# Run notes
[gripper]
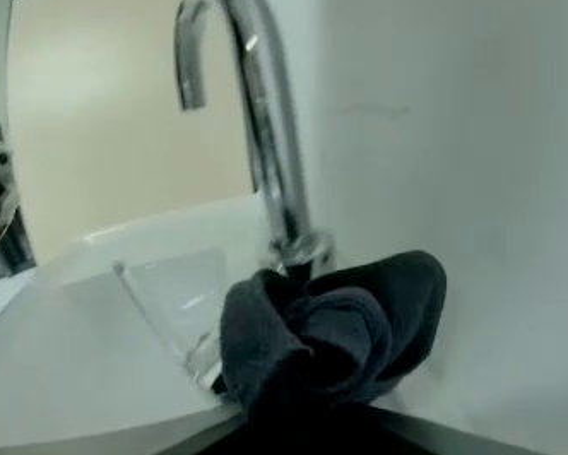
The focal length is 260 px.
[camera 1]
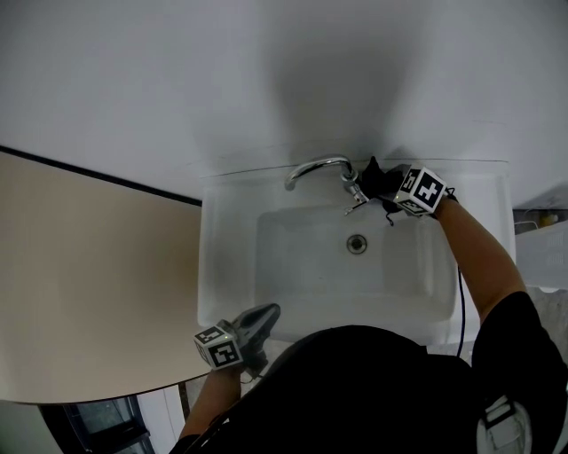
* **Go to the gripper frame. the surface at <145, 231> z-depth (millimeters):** 531
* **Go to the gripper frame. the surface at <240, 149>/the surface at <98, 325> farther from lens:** surface at <240, 149>
